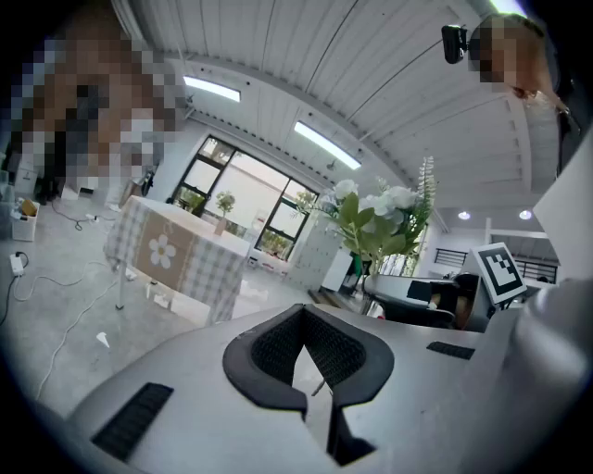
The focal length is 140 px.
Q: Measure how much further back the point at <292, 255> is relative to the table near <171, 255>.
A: 3.19m.
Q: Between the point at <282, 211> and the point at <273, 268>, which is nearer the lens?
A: The point at <273, 268>.
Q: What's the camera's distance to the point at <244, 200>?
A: 3.40m.
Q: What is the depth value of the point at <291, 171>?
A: 3.53m.
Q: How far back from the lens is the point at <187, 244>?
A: 0.61m.
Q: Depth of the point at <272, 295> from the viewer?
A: 2.27m.
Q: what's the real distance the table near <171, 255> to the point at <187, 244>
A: 0.12m.
